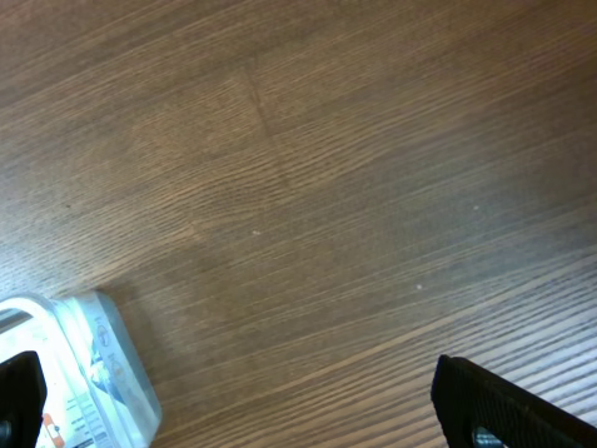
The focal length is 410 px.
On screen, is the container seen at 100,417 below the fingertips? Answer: Yep.
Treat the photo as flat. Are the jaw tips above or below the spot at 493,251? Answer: Below.
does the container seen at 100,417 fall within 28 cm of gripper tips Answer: Yep.
